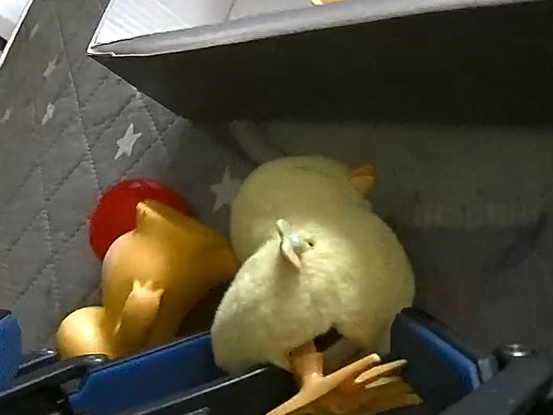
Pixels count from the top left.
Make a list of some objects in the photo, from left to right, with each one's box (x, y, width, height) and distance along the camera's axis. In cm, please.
yellow rubber duck: [57, 201, 182, 157], 21.3 cm
red ball: [88, 178, 106, 81], 27.9 cm

